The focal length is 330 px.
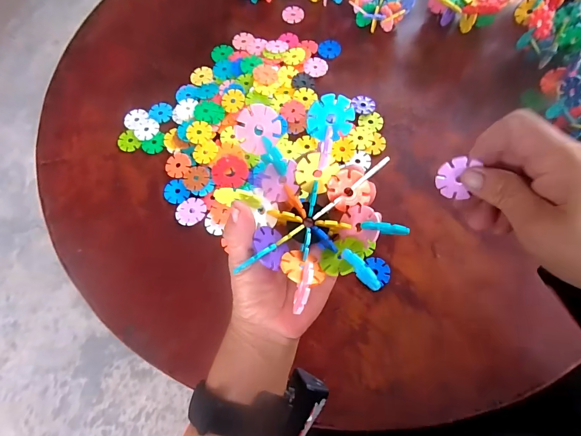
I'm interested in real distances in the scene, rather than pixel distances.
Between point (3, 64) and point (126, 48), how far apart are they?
3.016 ft

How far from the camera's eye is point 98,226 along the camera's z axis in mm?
388

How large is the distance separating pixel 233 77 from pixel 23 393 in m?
0.918

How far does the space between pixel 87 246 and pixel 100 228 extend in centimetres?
2.4

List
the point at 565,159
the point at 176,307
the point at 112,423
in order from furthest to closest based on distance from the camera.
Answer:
the point at 112,423
the point at 176,307
the point at 565,159

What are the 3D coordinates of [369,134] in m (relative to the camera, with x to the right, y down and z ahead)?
(0.100, -0.105, 0.410)

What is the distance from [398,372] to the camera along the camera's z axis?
320mm

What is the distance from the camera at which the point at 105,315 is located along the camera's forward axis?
355mm

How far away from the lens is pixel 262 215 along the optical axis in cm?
23.5

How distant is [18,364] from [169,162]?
0.811 metres

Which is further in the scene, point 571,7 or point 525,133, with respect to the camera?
point 571,7

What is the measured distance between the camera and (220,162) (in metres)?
0.405

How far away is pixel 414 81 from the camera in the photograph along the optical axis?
448 millimetres

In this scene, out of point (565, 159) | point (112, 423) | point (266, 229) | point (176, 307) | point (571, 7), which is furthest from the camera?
point (112, 423)

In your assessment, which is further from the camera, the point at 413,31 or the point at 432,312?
the point at 413,31

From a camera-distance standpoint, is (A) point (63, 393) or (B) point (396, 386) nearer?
(B) point (396, 386)

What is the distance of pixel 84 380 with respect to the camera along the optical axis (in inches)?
33.10

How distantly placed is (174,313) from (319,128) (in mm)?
247

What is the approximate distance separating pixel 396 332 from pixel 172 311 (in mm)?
233

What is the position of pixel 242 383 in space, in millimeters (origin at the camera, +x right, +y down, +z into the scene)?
(-34, 119, 238)

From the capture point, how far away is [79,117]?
444mm

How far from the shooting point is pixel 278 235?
0.235m

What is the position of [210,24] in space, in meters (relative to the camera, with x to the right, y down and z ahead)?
(-0.119, -0.290, 0.493)
